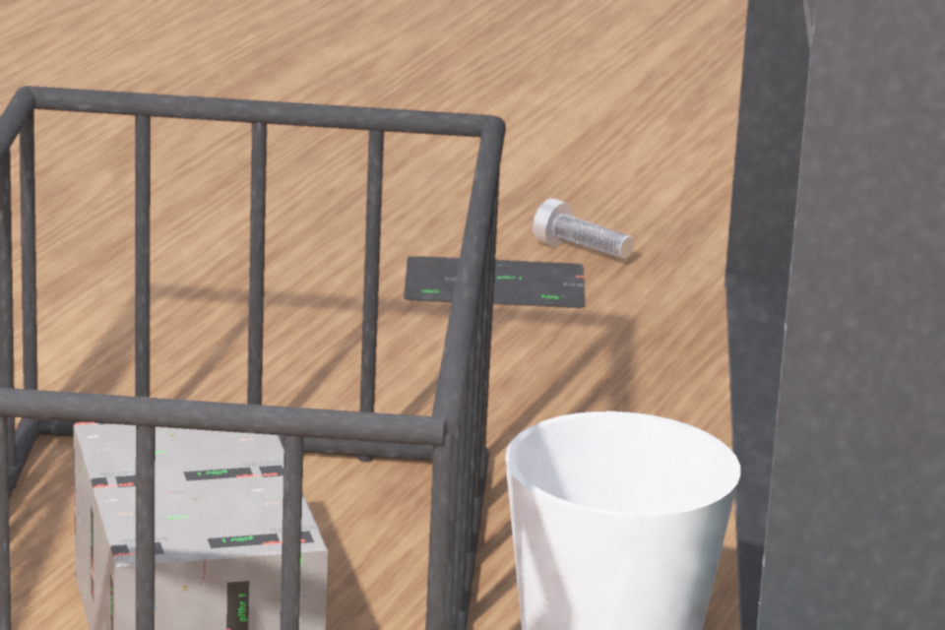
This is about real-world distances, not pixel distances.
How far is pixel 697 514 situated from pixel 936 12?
202 mm

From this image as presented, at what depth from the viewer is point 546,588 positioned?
106.8cm

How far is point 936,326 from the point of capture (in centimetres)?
99.2

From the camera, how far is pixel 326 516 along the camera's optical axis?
1.23 m

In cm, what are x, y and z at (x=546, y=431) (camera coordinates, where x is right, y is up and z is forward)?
(2.7, -4.2, 110.4)

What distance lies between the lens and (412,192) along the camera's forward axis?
156.8cm

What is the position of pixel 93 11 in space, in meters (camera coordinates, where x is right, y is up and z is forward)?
(-0.227, 0.181, 1.819)

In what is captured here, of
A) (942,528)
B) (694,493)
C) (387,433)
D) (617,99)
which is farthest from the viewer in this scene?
(617,99)

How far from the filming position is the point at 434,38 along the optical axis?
1.80 metres

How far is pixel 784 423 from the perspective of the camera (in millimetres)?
1009

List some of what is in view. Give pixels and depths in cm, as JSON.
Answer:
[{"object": "bolt", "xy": [565, 226], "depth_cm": 149.6}, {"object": "box", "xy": [194, 531], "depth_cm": 107.1}]

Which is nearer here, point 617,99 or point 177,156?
point 177,156

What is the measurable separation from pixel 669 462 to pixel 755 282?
14.13 inches

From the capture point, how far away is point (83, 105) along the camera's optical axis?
1221 millimetres

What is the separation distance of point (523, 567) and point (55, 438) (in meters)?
0.29

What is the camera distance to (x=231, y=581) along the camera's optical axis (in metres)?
1.06

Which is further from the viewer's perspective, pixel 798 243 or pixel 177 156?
pixel 177 156

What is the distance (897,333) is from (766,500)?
0.856ft
